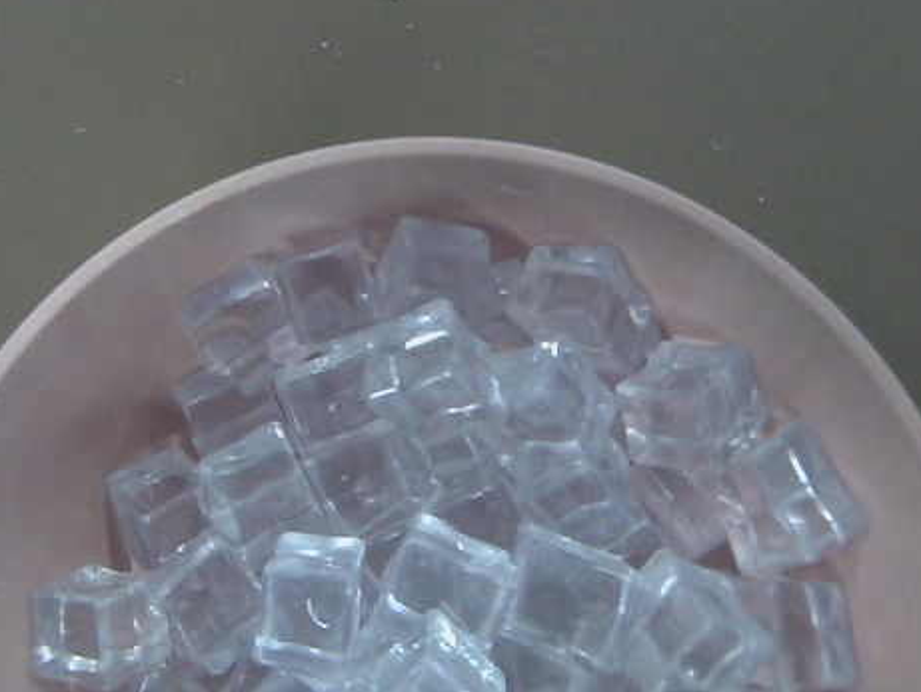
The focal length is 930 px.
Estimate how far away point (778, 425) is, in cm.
19.9
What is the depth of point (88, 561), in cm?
22.4
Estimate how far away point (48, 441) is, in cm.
19.9
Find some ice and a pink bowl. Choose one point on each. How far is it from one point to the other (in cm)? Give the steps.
Ice: at (98, 629), depth: about 21.2 cm
Pink bowl: at (68, 403), depth: about 19.9 cm
Gap across the image: about 5.4 cm
Depth gap = 21.2 - 19.9 = 1.3 cm
Total distance = sqrt(gap across the image^2 + depth gap^2) = sqrt(5.4^2 + 1.3^2) = 5.6 cm
